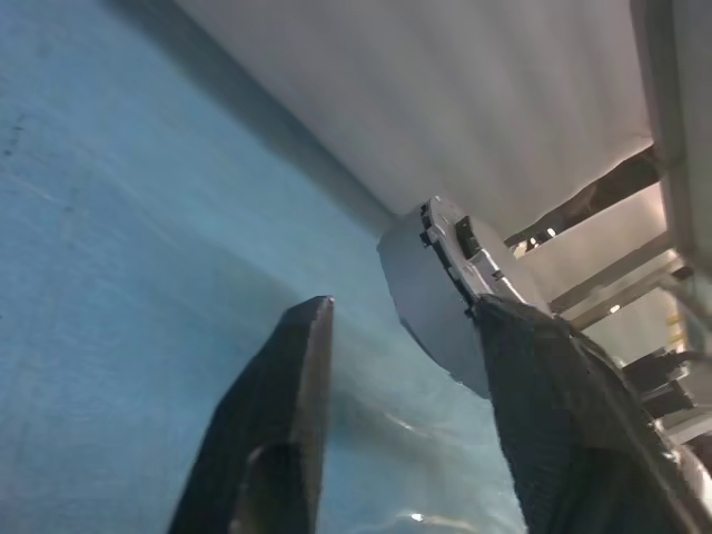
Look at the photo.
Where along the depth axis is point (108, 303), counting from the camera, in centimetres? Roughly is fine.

Roughly 16 cm

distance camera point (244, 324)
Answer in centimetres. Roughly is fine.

Roughly 22 cm

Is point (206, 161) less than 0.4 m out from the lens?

Yep

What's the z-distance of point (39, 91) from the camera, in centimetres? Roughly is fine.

Roughly 21 cm

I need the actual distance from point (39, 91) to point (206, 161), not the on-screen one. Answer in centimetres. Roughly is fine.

Roughly 11 cm

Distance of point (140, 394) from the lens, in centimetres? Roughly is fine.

Roughly 15 cm

